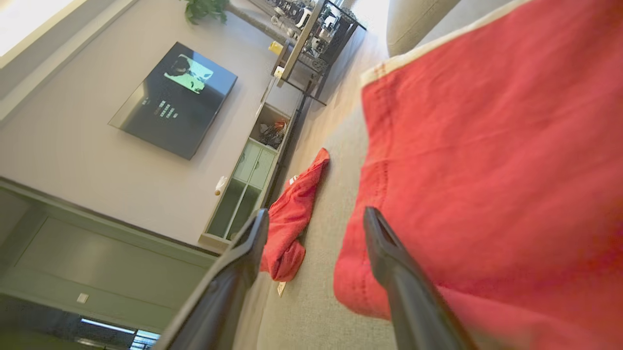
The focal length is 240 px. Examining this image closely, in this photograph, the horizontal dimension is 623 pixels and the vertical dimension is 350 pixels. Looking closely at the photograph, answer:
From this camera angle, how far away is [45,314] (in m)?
2.007

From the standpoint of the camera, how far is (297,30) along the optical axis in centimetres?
257.4

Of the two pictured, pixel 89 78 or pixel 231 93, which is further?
pixel 231 93

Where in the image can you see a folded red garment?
(486, 170)

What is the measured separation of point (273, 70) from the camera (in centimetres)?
290.5

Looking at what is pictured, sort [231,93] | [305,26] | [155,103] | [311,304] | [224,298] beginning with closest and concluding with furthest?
[224,298]
[311,304]
[305,26]
[155,103]
[231,93]

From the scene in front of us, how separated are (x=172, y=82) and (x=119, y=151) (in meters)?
0.870

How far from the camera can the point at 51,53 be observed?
1.981 m

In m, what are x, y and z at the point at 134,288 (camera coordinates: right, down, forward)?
(-1.733, 0.917, 2.296)

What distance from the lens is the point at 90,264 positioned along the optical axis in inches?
85.61

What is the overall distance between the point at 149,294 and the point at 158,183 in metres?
1.131

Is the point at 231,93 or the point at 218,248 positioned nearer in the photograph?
the point at 218,248

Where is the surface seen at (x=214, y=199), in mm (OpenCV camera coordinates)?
(-952, 48, 2357)

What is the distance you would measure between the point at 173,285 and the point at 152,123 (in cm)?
161.8

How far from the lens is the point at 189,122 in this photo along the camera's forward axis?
2.376m

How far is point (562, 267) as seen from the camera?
9.0 cm

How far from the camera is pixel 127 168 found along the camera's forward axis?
2.100m

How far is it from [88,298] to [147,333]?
629mm
